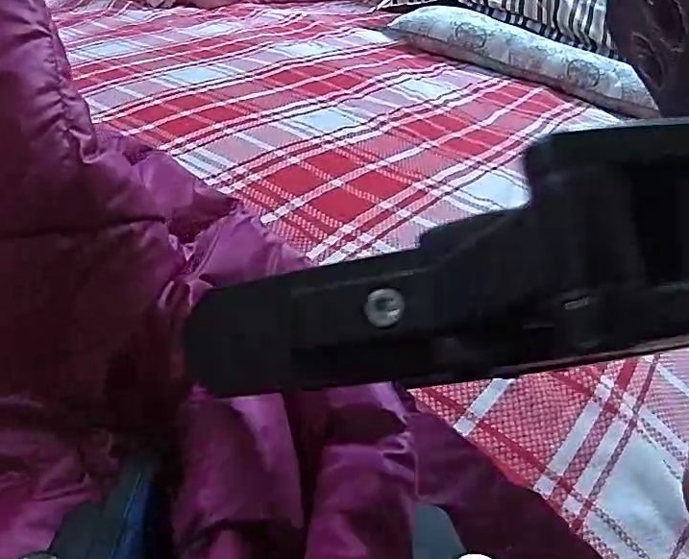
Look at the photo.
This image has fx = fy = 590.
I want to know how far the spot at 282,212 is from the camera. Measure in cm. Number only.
33.8

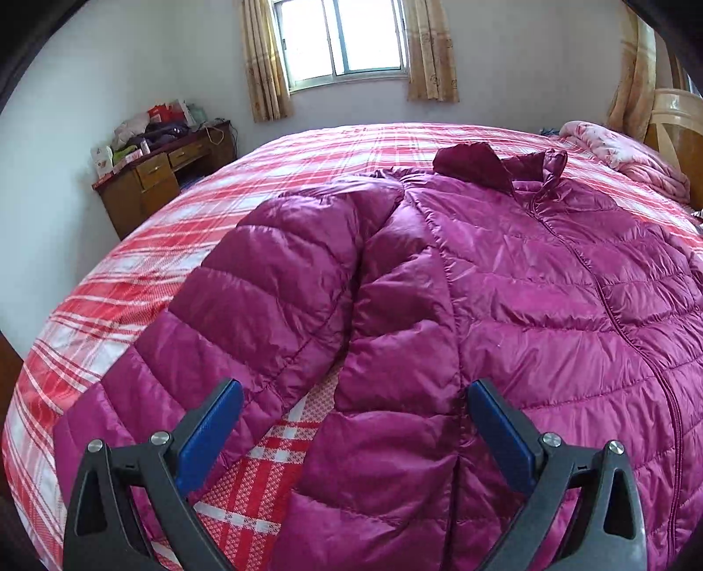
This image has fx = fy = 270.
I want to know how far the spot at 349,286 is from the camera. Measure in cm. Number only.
18.5

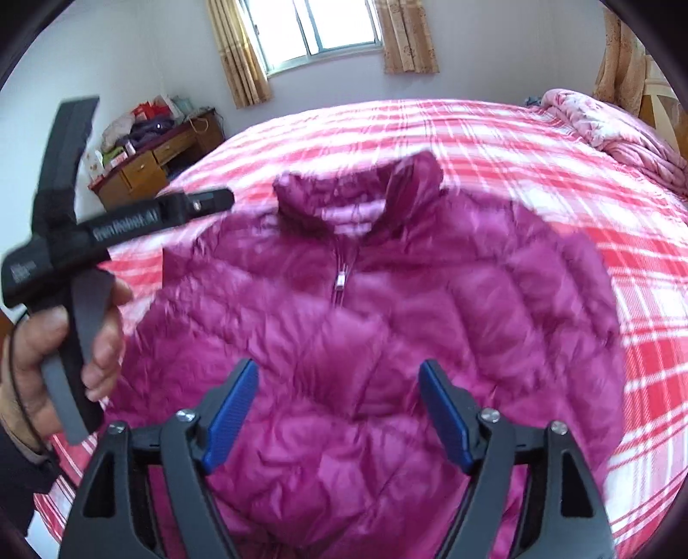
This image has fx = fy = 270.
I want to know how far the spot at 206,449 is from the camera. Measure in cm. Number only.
6.1

